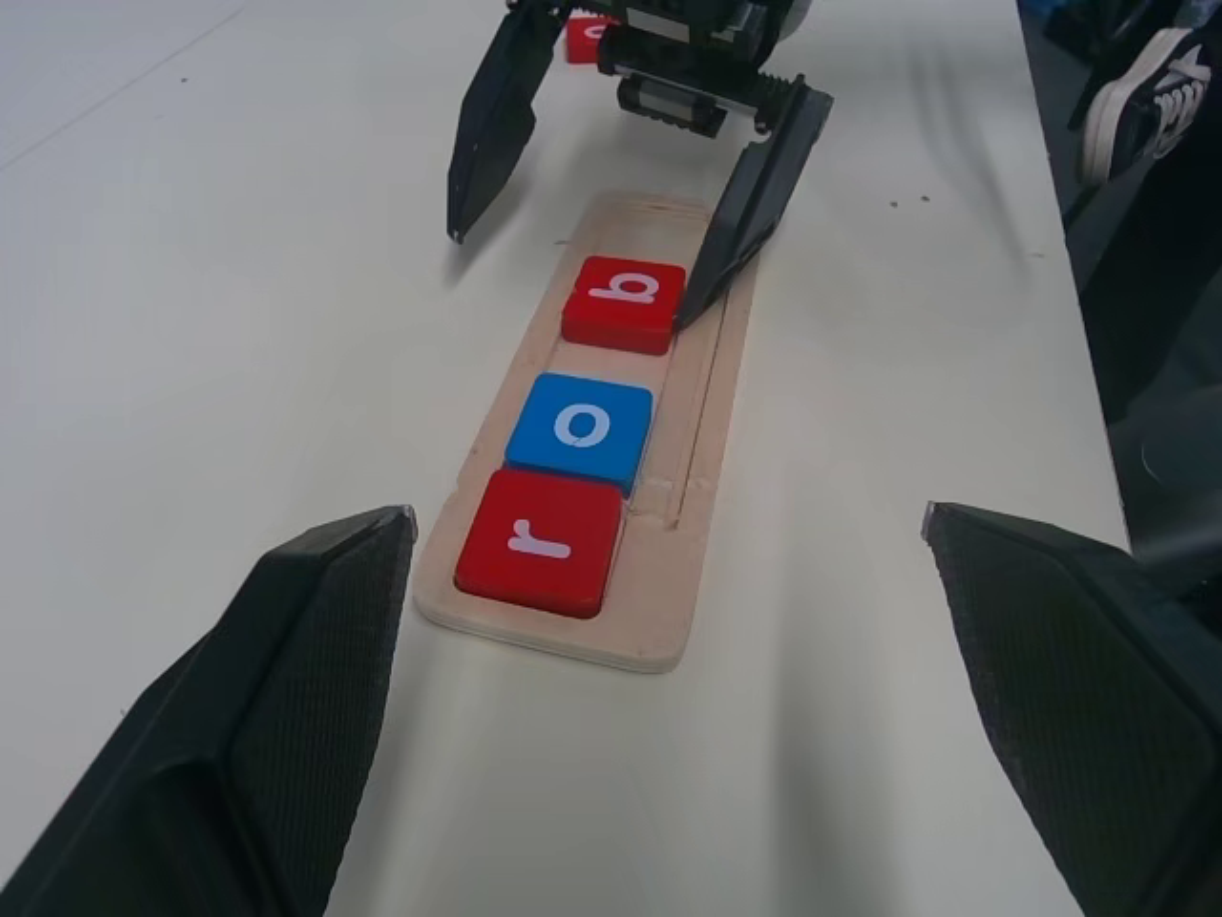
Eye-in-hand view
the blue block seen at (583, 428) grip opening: 31 millimeters
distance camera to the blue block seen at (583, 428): 183 millimeters
